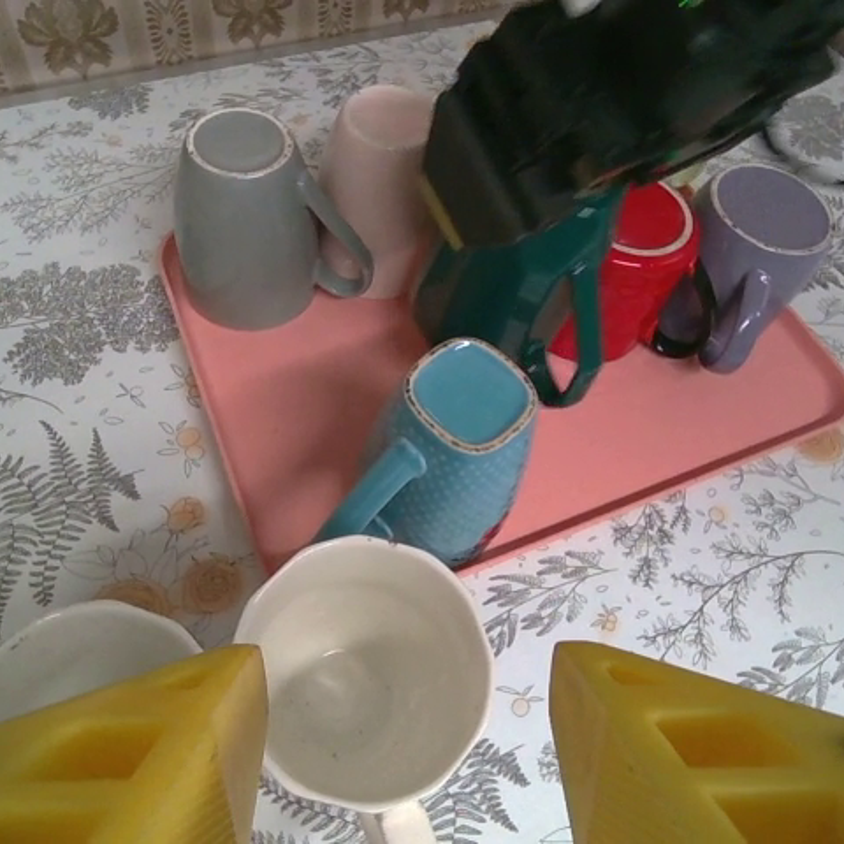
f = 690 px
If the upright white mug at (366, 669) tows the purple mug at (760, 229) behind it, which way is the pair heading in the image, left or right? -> Left.
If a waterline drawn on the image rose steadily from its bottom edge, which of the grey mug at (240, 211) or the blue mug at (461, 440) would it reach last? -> The grey mug.
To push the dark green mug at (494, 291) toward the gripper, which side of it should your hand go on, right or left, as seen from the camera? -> Right.
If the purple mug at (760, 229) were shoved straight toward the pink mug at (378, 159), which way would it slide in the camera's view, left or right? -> Left.
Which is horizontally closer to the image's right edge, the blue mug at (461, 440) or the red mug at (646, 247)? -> The red mug.
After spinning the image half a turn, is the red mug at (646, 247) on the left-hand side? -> Yes.
